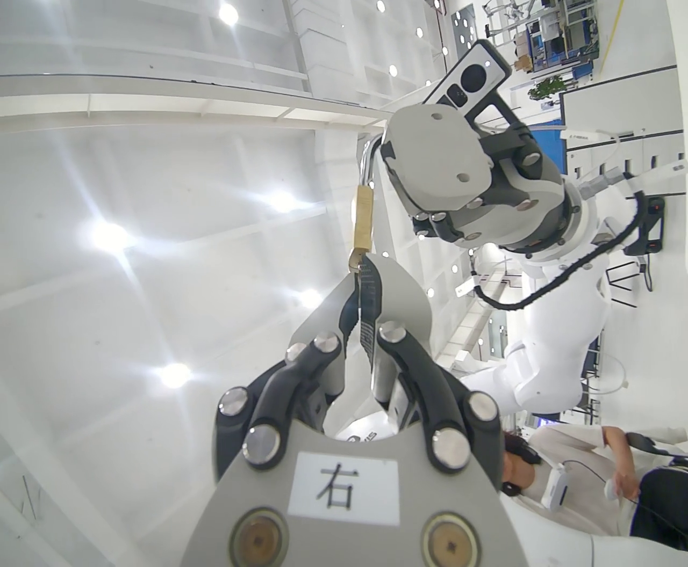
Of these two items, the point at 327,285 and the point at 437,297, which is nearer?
the point at 327,285

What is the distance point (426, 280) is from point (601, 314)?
5.371 metres

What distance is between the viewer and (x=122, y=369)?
2.124 metres

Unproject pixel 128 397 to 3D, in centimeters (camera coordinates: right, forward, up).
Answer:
(-198.2, 213.4, -112.8)

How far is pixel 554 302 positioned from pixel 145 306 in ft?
9.564

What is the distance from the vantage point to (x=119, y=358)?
6.939 feet

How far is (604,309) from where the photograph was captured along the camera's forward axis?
0.323 meters

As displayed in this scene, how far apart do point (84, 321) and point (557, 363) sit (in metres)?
3.017

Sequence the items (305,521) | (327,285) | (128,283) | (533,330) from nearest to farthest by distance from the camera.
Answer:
(305,521) → (533,330) → (128,283) → (327,285)

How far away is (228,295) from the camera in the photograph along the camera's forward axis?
2895mm

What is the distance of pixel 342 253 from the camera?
407.3 cm

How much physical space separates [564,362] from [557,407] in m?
0.099

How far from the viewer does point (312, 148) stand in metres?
3.618

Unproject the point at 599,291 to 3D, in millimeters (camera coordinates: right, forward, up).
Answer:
(318, 316, -27)

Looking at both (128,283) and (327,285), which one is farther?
(327,285)

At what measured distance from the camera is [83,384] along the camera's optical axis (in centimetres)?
193.2

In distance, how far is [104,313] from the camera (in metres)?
2.062
